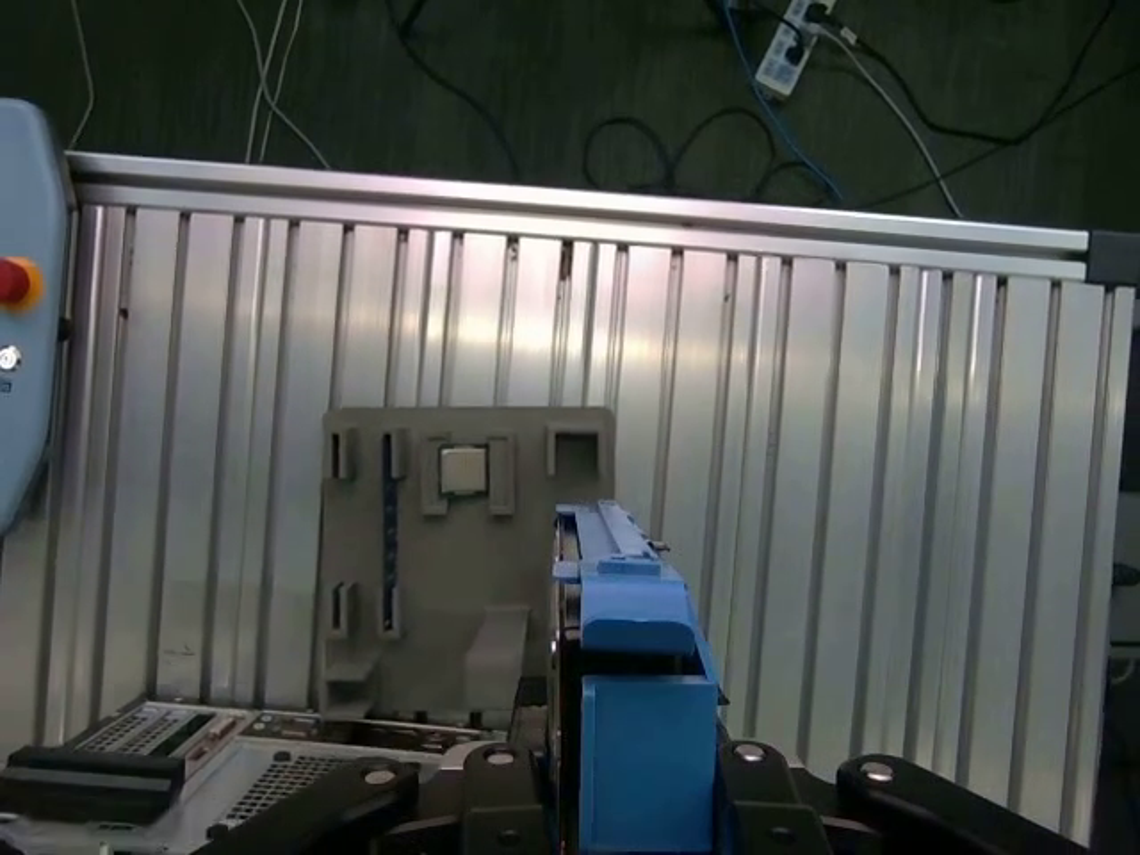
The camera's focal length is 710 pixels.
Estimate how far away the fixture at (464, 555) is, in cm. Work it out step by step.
Real size ≈ 22.5 cm
Edges: (459, 721), (469, 409)
Size in the image = √((469 − 459)² + (721 − 409)²) = 312 px
Distance = focal length × real size / size in the image = 710 × 22.5 / 312 = 51.2 cm
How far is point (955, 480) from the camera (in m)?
0.515
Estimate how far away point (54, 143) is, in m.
0.482
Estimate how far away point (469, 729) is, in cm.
50.4
